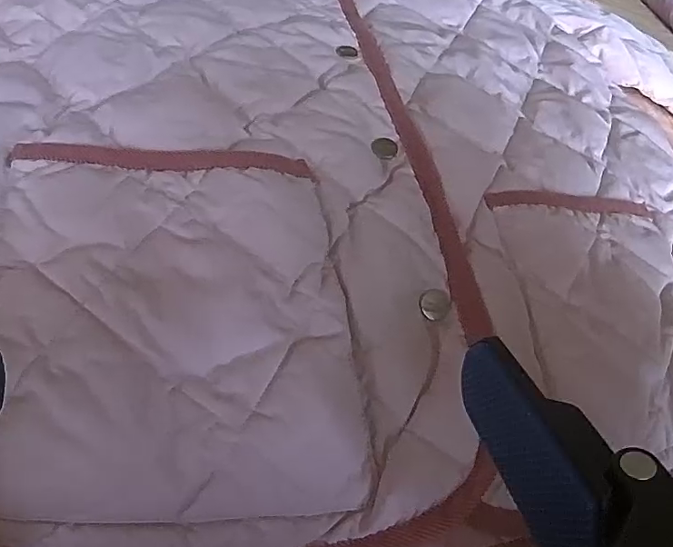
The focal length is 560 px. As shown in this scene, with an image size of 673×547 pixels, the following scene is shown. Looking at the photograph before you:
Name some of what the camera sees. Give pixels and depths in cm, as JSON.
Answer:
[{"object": "pink quilted jacket", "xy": [194, 123], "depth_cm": 27.4}]

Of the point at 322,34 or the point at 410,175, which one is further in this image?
the point at 322,34

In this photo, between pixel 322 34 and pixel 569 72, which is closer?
pixel 322 34

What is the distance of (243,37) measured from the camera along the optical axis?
0.340 meters

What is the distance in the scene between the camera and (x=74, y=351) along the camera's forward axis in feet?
0.616

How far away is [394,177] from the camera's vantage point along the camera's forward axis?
29.7 centimetres

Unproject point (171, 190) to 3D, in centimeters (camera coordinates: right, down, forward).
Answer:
(-7.3, -3.6, 23.8)

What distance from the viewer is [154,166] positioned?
0.244 m

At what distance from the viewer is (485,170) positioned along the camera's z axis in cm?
32.5

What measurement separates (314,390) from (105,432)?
0.081 metres

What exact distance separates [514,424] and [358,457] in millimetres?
126

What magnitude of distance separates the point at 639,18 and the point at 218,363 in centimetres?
84.4

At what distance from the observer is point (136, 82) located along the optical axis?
28.2 centimetres

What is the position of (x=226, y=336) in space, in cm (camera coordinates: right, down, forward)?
(-4.2, 2.5, 21.2)

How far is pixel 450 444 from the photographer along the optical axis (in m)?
0.224

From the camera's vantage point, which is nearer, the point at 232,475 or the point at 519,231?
the point at 232,475

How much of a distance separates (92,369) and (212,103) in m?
0.164

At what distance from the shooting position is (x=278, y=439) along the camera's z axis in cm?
20.2
